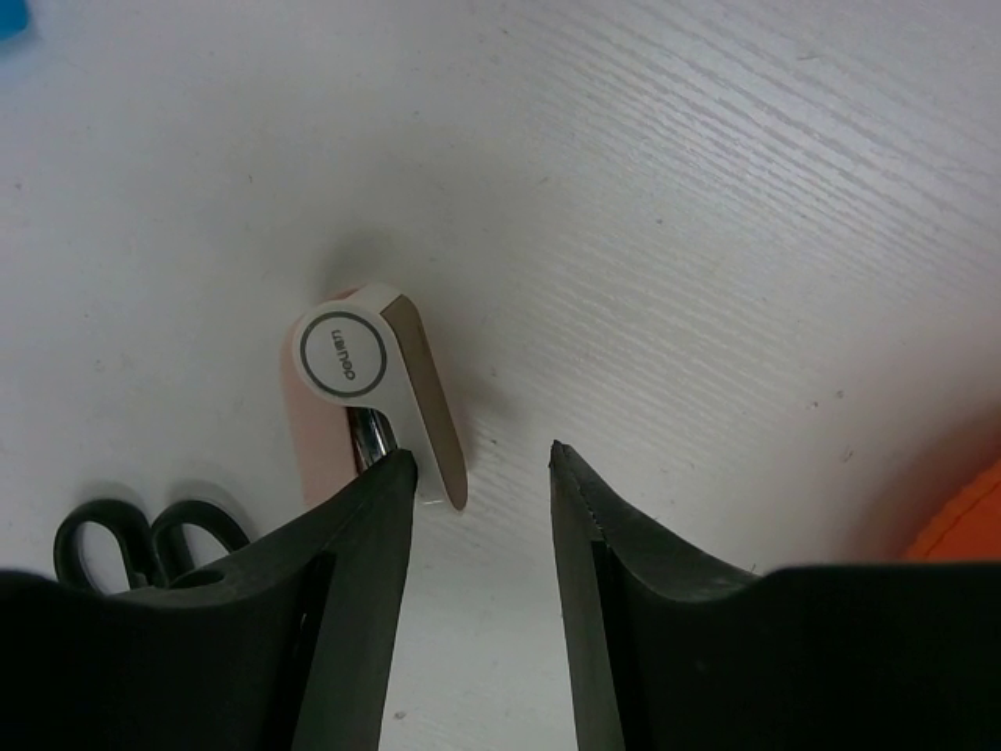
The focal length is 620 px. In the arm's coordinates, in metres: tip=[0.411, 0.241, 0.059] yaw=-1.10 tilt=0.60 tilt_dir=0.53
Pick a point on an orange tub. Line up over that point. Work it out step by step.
Orange tub: at (970, 524)
Where the gripper would land: (490, 421)
Error right in the picture ≈ 0.118 m
Error up in the picture ≈ -0.016 m
Picture right, in the arm's axes = (cos(yaw), sin(yaw)) = (cos(-1.10), sin(-1.10)) = (0.454, -0.891)
Picture up, in the arm's axes = (-sin(yaw), cos(yaw)) = (0.891, 0.454)
Move = error right · picture right + error up · picture up = 0.118 · (0.454, -0.891) + (-0.016) · (0.891, 0.454) = (0.039, -0.112) m
Goal = tip + move = (0.411, 0.241) + (0.039, -0.112) = (0.450, 0.129) m
Distance to move = √(0.039² + (-0.112)²) = 0.119 m
Lined up before the move (within 0.02 m)? 0.119 ≥ 0.02, so no
